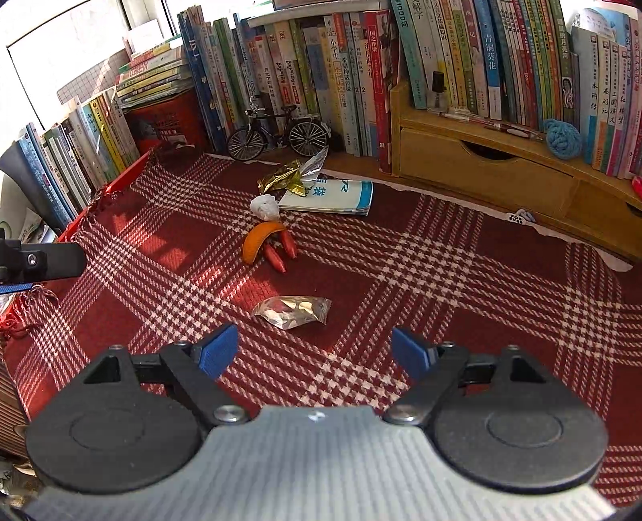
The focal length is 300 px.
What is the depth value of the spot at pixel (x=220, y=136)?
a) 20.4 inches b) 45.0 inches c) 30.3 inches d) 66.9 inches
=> a)
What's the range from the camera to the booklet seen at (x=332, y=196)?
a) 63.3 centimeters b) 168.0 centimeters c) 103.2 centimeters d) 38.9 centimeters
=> d)
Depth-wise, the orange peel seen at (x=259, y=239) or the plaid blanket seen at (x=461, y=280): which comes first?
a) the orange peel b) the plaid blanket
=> b)
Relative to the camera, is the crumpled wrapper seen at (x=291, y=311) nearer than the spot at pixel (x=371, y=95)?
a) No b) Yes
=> b)
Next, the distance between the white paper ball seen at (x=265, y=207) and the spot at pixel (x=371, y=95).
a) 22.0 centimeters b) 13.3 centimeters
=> a)
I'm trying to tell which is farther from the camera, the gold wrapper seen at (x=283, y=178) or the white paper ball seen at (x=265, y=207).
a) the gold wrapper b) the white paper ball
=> a)
